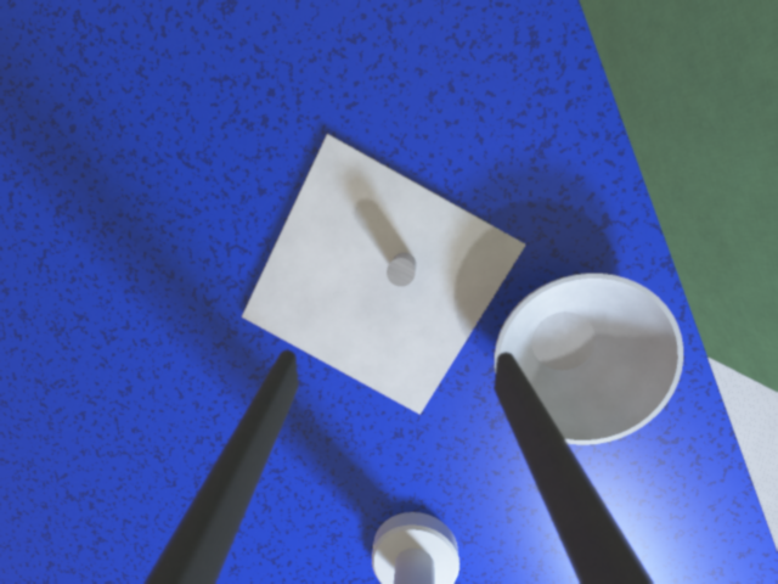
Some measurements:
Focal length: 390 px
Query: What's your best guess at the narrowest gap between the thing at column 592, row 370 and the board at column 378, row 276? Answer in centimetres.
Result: approx. 2.8 cm
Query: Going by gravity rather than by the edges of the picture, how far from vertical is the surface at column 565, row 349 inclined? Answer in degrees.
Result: approx. 90°
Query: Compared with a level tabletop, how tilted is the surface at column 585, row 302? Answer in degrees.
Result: approx. 43°
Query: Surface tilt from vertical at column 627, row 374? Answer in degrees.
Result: approx. 40°
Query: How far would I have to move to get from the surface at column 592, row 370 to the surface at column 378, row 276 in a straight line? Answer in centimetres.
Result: approx. 21.2 cm
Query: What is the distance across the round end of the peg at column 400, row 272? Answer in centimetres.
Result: approx. 2.3 cm
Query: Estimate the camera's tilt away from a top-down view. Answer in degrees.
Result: approx. 13°
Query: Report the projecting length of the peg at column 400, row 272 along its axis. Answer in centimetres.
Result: approx. 4.6 cm
